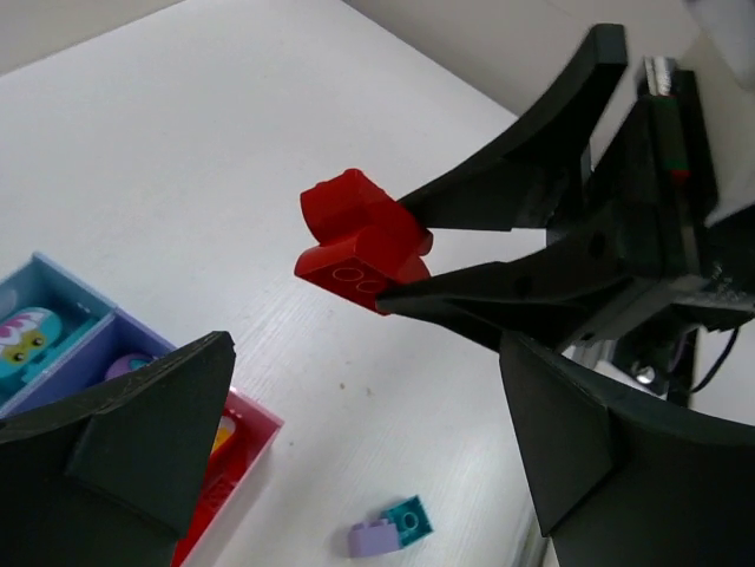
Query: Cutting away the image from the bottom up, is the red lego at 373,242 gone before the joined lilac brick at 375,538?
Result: no
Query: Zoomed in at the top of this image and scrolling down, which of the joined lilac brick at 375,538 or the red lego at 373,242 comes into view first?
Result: the red lego
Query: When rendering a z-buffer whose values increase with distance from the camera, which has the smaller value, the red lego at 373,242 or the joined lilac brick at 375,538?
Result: the red lego
